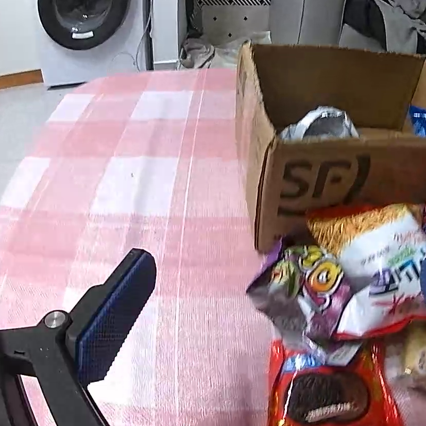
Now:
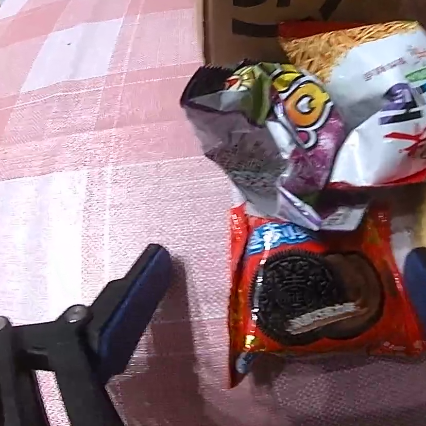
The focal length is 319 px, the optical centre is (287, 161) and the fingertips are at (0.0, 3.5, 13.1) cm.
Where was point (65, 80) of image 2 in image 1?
[132, 213]
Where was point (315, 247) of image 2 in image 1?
[327, 370]
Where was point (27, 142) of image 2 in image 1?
[100, 262]
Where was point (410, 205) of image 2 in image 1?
[400, 337]
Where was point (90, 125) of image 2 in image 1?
[158, 260]
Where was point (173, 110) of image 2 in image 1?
[226, 259]
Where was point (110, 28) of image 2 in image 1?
[167, 167]
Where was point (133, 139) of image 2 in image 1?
[194, 278]
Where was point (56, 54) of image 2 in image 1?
[120, 182]
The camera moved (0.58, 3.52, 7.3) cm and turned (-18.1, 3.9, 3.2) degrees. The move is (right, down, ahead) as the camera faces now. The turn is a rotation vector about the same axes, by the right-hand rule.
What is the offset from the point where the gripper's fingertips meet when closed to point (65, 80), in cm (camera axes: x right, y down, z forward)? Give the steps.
Same point in image 1: (132, 213)
Lens distortion: too large to triangulate
Depth ≈ 20.2 cm
Right of the camera ≈ -17.6 cm
Down from the camera ≈ -6.4 cm
From the fingertips = (right, down, depth) - fingertips = (-17.6, -6.4, 20.2) - (0.0, 3.5, 13.1) = (-17.6, -9.9, 7.1) cm
Between the fingers? no
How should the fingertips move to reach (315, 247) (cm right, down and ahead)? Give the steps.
Same point in image 1: (327, 370)
Lens distortion: too large to triangulate
Depth ≈ 12.0 cm
Right of the camera ≈ 1.1 cm
Down from the camera ≈ 3.4 cm
From the fingertips = (right, down, depth) - fingertips = (1.1, 3.4, 12.0) - (0.0, 3.5, 13.1) = (1.1, -0.1, -1.1) cm
Between the fingers? yes
